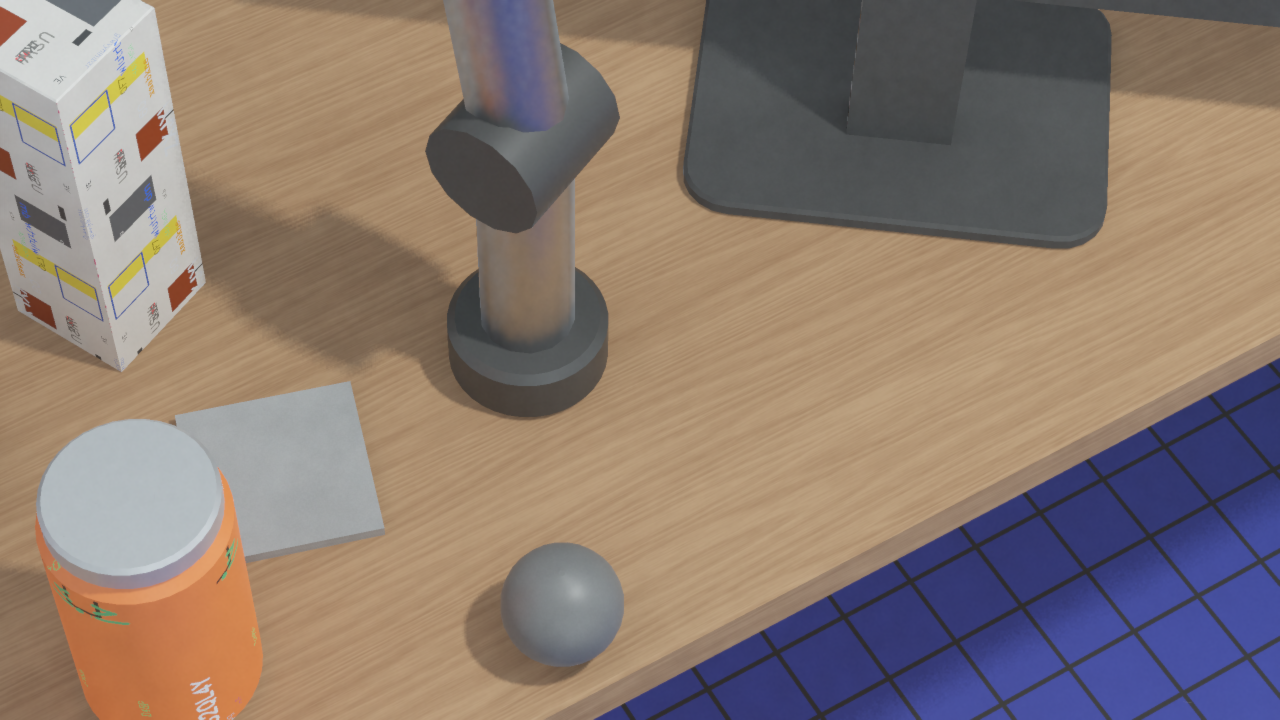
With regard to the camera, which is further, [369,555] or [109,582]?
[369,555]

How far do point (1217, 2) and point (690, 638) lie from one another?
413mm

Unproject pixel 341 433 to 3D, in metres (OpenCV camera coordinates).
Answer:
(-0.145, 0.036, 1.327)

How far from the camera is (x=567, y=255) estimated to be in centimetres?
127.5

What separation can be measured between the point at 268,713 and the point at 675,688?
77.7cm

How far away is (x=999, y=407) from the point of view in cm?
135.1

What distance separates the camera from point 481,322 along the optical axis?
4.365ft

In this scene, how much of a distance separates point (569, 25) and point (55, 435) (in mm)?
364

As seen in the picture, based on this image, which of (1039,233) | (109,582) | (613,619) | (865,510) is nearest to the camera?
(109,582)

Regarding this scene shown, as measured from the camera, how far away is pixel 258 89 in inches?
57.38

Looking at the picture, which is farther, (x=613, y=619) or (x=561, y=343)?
(x=561, y=343)

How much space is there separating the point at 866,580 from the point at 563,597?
2.802ft

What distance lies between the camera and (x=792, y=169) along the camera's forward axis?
4.661 feet

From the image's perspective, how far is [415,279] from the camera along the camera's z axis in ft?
4.555

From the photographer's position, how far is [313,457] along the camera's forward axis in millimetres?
1319

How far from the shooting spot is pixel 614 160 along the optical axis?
4.707 feet

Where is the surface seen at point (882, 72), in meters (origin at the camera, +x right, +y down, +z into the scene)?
(0.123, -0.146, 1.392)
